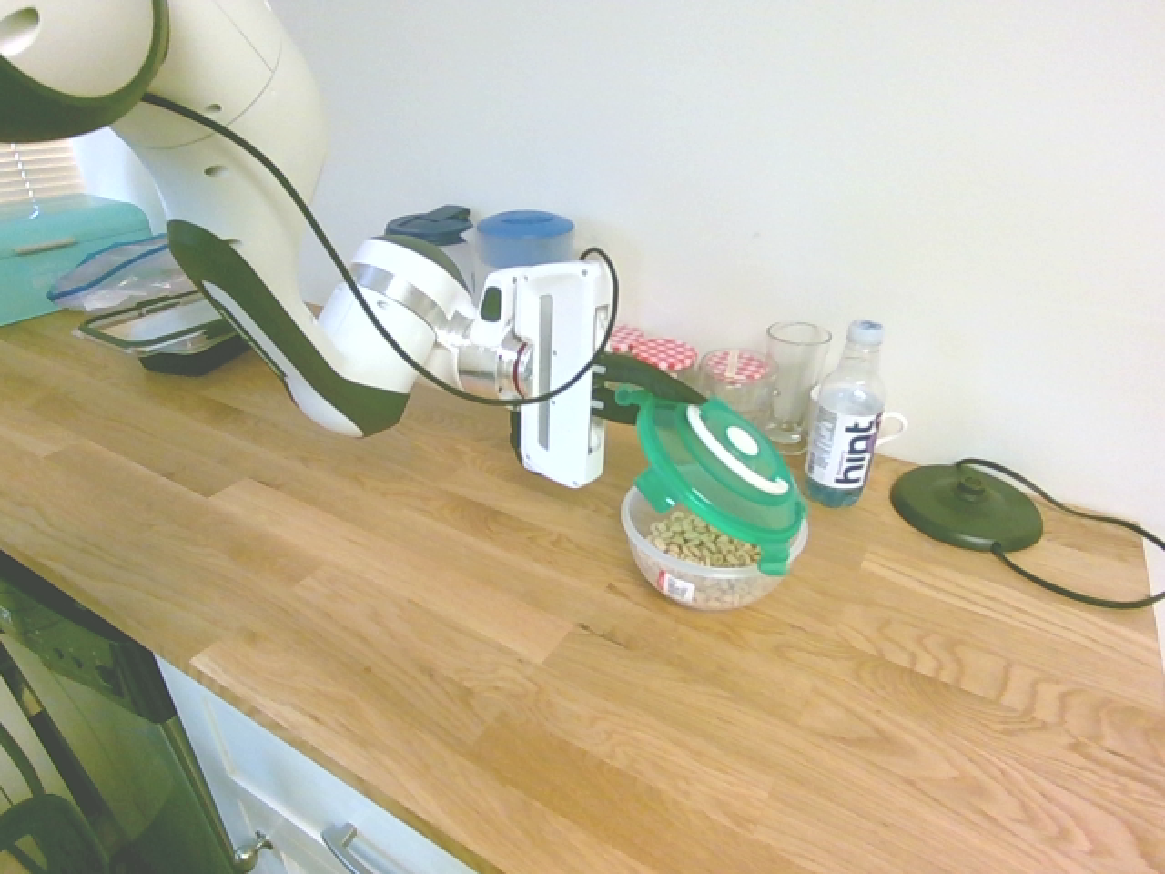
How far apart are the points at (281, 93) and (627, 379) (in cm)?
32.0
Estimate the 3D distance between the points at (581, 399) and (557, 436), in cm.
4.6
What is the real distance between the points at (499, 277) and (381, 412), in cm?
15.2
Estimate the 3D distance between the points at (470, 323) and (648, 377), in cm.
18.3
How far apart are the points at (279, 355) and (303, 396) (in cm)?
5.9
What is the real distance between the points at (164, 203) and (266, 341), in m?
0.108
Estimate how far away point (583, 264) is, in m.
0.591
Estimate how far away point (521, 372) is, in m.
0.630
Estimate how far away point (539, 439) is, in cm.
66.2
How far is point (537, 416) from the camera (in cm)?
65.5
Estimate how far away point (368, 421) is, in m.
0.588
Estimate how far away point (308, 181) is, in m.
0.439
